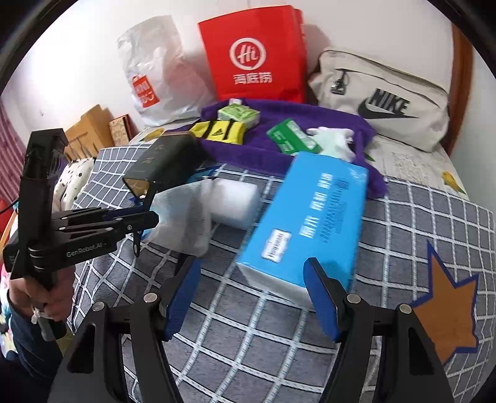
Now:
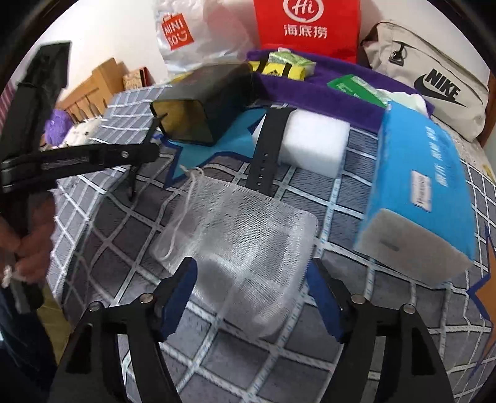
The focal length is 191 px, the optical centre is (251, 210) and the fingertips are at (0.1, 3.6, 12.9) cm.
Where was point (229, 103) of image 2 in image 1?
[175, 175]
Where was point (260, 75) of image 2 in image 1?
[203, 141]
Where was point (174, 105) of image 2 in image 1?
[137, 181]
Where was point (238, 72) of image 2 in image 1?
[183, 143]
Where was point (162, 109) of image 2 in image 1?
[131, 182]
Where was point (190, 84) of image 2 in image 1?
[147, 162]
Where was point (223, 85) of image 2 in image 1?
[170, 161]
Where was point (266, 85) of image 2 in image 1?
[207, 150]
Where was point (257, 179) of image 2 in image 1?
[190, 238]
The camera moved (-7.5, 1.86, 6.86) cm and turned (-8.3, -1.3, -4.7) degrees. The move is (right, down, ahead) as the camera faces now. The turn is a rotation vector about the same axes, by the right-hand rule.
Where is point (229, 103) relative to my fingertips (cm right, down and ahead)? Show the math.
In image 1: (175, 175)
Lens distortion: noticeable, but triangulation still works here
Corrected for the turn = (175, 175) rotated by (8.3, 1.3, 4.7) degrees = (181, 140)
Shift in x = 181 - 229 = -48 px
Pixels from centre = 181 - 251 = -70 px
Depth = (focal length * move right - pixels from centre * move ahead) / shift = (191 * (-7.5) - (-70) * 6.86) / (-48) = (-1432.5 - (-480.2)) / (-48) = -952.3 / (-48) = 19.8 cm
Right of the camera ~ -2.7 cm
Down from the camera ~ -12.6 cm
Offset = (right, down, depth) - fingertips = (-2.7, -12.6, 19.8) - (0.1, 3.6, 12.9) = (-2.8, -16.2, 6.9) cm
Is that point where the fingertips would close? no
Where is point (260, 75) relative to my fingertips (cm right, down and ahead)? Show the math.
In image 1: (203, 141)
Lens distortion: too large to triangulate
Depth ~ 20.9 cm
Right of the camera ~ 1.2 cm
Down from the camera ~ -18.2 cm
Offset = (right, down, depth) - fingertips = (1.2, -18.2, 20.9) - (0.1, 3.6, 12.9) = (1.1, -21.8, 8.0) cm
Is that point where the fingertips would close? no
